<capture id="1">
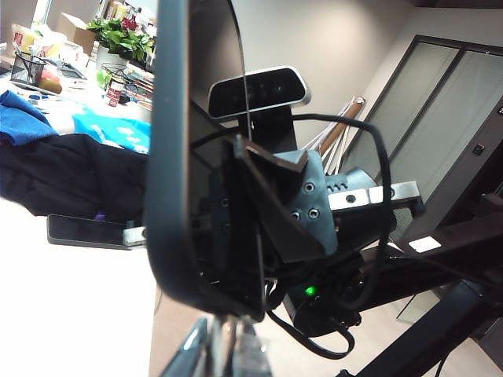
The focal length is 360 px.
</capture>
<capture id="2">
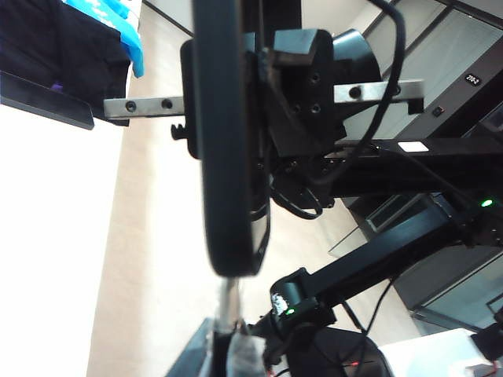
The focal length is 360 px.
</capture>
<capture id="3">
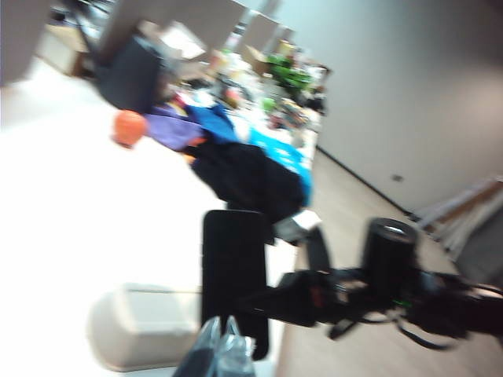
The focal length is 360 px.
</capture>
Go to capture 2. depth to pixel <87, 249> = 0.47m
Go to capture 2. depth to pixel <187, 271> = 1.72m
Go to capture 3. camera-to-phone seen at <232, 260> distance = 0.41m
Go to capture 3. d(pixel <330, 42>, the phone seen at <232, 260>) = 3.86m
